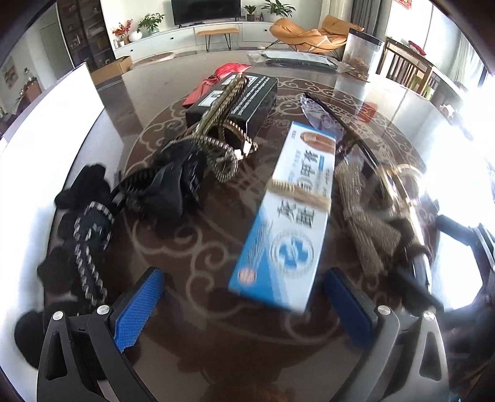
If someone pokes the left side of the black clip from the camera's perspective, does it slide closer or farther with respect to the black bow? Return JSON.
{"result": "farther"}
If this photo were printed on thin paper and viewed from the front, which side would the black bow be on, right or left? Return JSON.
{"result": "left"}
